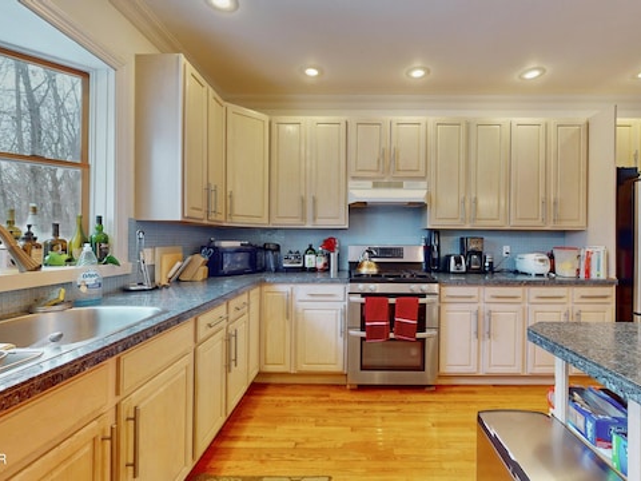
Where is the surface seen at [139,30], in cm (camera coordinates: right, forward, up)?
(-113, 229, 133)

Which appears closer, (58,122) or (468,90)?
(58,122)

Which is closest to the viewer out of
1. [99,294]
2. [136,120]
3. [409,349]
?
[99,294]

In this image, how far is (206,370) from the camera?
6.00 ft

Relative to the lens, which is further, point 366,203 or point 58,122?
point 366,203

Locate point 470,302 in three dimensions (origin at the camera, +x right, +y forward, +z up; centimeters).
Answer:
(123, 269, -50)

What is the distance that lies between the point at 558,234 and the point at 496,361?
1.45 meters

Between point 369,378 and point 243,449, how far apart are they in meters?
1.07

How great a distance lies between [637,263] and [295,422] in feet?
8.95

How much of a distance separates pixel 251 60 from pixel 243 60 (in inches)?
2.5

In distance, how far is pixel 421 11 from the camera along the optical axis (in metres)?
2.05

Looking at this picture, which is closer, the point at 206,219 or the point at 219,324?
the point at 219,324

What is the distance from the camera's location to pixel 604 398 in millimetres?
1018

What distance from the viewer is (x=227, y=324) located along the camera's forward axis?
2.13m

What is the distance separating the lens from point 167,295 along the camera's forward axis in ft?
6.47

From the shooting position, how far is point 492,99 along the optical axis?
10.4 feet

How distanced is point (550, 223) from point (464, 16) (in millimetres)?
1884

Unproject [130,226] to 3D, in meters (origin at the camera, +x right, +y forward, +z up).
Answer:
(-1.16, 2.23, 0.09)

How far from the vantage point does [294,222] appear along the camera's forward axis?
10.3 ft

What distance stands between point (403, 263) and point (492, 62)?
6.01 ft

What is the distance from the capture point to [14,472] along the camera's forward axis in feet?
2.70

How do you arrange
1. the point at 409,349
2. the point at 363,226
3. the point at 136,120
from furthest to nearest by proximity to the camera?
the point at 363,226
the point at 409,349
the point at 136,120

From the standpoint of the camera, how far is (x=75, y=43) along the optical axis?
6.05 ft
